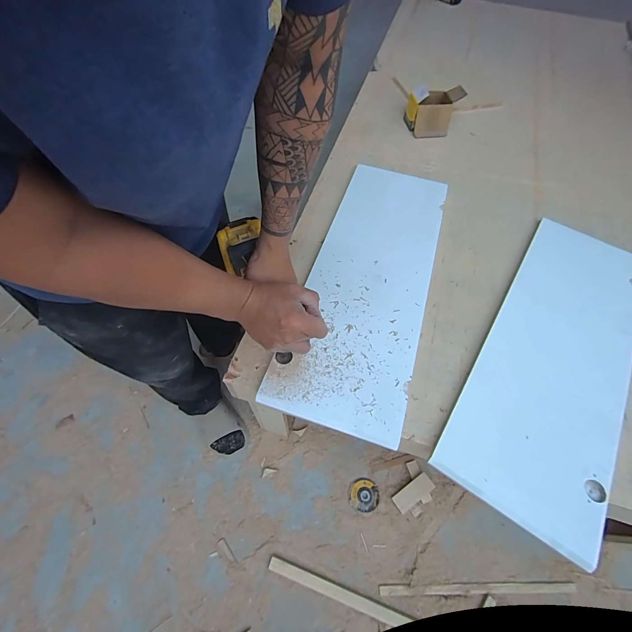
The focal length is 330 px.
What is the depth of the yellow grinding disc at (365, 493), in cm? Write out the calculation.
Edge pixels: (364, 477), (364, 513)
Real size ≈ 10.7 cm
Apparent size = 513 - 477 = 36 px
Distance from the camera = focal length * real size / apparent size = 330 * 10.7 / 36 = 98.1 cm
